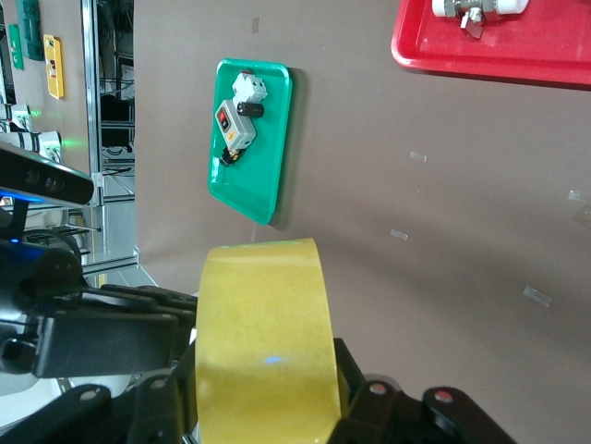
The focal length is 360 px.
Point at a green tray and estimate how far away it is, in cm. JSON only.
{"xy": [247, 185], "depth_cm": 85.5}
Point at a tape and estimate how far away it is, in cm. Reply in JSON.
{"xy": [265, 363], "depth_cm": 11.7}
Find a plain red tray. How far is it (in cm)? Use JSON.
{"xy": [542, 43], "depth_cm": 40.7}
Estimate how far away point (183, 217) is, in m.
1.143
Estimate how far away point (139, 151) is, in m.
1.337
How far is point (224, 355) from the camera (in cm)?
11.8
